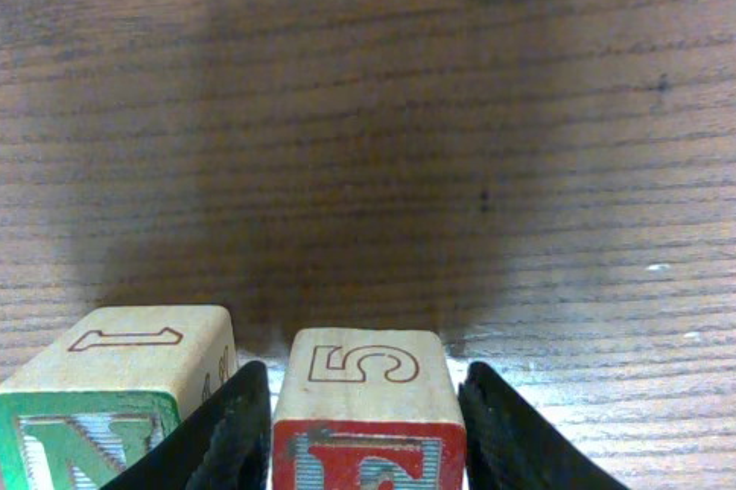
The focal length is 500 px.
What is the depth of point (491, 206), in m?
0.096
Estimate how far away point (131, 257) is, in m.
0.099
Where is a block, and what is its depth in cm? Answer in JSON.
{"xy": [368, 429], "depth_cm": 7.1}
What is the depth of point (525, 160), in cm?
9.4
